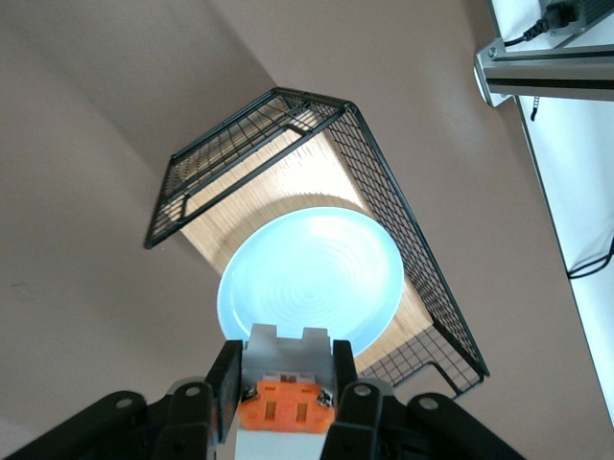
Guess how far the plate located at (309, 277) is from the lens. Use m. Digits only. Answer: 0.350
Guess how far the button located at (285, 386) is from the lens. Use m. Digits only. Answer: 0.136
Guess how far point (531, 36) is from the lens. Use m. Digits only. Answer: 0.488
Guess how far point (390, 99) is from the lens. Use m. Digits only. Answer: 0.483
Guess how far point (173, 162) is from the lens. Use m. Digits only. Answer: 0.431
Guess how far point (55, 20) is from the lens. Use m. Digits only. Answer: 0.367
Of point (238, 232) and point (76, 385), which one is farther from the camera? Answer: point (76, 385)
